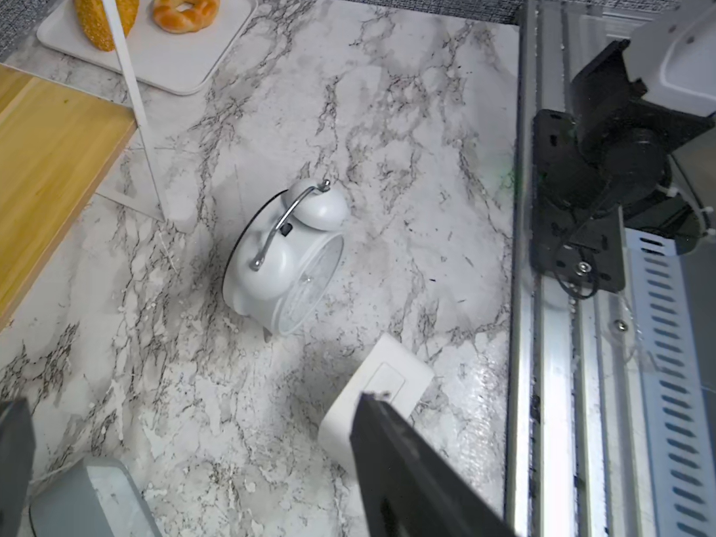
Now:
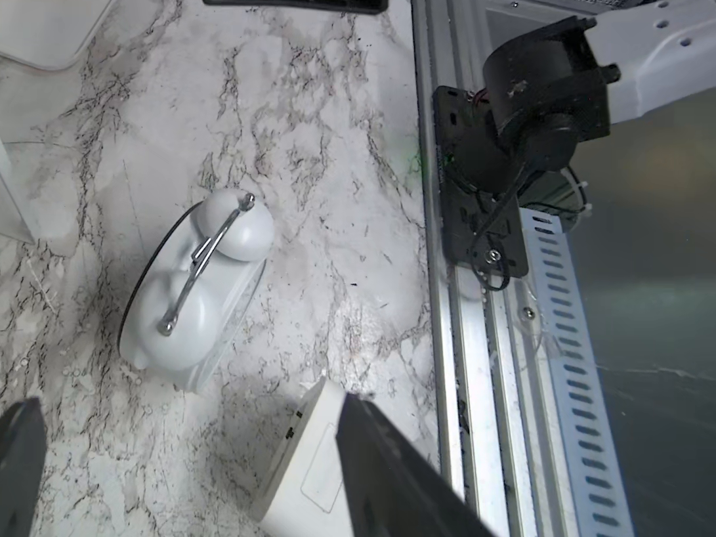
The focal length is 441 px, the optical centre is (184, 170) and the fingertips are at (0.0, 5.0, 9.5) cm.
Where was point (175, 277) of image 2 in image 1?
[264, 233]
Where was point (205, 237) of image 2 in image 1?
[289, 207]
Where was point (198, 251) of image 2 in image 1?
[282, 215]
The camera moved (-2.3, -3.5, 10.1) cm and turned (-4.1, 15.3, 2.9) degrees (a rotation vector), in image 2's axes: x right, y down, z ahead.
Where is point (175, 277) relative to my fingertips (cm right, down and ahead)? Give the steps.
Match in image 1: (264, 233)
Lens distortion: small
With the camera's turn undone = (264, 233) rotated by (4.1, -15.3, -2.9) degrees = (147, 199)
Shift in y = 199 - 277 = -78 px
Pixels from centre = 199 - 170 = 29 px
Depth = (focal length * move down - pixels from centre * move ahead) / shift = (441 * (-3.5) - 29 * 10.1) / (-78) = (-1543.5 - 292.9) / (-78) = -1836.4 / (-78) = 23.5 cm
Right of the camera ~ -0.5 cm
Down from the camera ~ 5.3 cm
From the fingertips = (right, down, depth) - fingertips = (-0.5, 5.3, 23.5) - (0.0, 5.0, 9.5) = (-0.5, 0.3, 14.0) cm
Is that point where the fingertips would close? no
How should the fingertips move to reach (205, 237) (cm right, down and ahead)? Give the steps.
Match in image 1: (289, 207)
Lens distortion: small
With the camera's turn undone = (289, 207) rotated by (4.1, -15.3, -2.9) degrees = (170, 172)
Shift in y = 172 - 237 = -65 px
Pixels from centre = 172 - 170 = 2 px
Depth = (focal length * move down - pixels from centre * move ahead) / shift = (441 * (-3.5) - 2 * 10.1) / (-65) = (-1543.5 - 20.2) / (-65) = -1563.7 / (-65) = 24.1 cm
Right of the camera ~ 1.2 cm
Down from the camera ~ 3.4 cm
From the fingertips = (right, down, depth) - fingertips = (1.2, 3.4, 24.1) - (0.0, 5.0, 9.5) = (1.2, -1.6, 14.6) cm
Is that point where the fingertips would close? no
